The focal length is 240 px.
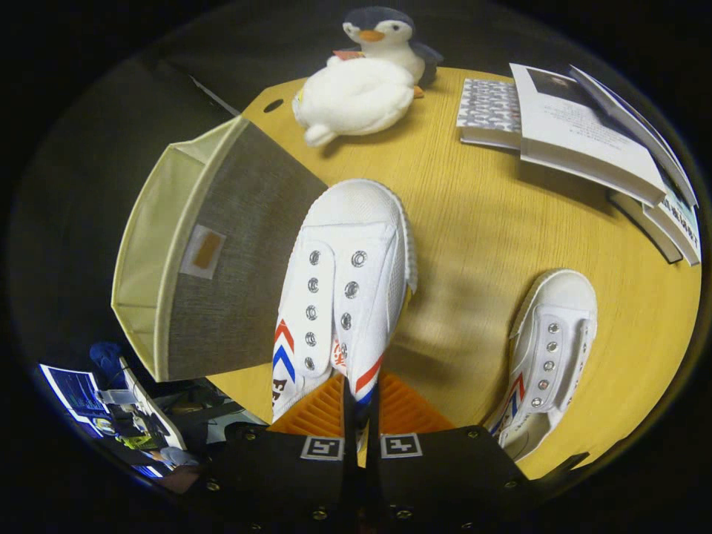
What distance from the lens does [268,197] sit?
0.700ft

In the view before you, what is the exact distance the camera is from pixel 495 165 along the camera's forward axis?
238 mm

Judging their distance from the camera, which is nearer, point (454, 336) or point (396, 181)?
point (454, 336)

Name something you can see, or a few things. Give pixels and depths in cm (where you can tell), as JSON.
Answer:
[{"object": "plush penguin", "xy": [366, 81]}, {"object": "wooden table", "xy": [473, 222], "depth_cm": 23.6}, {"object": "storage box", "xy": [206, 252], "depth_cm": 16.8}, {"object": "white canvas shoe", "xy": [343, 289], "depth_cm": 11.8}]

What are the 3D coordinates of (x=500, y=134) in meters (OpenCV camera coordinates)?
(0.159, -0.173, 0.198)

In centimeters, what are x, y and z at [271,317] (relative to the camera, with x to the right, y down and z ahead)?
(-9.8, 6.5, 26.4)

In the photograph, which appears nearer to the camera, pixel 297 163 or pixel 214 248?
pixel 214 248

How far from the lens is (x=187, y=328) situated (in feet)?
0.523

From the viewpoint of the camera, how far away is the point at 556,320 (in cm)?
14.4

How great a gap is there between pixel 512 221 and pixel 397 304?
0.654 ft

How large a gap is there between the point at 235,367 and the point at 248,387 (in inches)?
4.61

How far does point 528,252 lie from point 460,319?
108mm

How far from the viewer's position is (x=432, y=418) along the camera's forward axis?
3.12 inches

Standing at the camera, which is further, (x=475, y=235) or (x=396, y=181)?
(x=396, y=181)

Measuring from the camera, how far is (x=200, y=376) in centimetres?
17.4

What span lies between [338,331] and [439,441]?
0.249ft

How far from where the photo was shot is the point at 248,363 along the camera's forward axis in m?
0.238

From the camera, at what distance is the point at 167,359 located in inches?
5.54
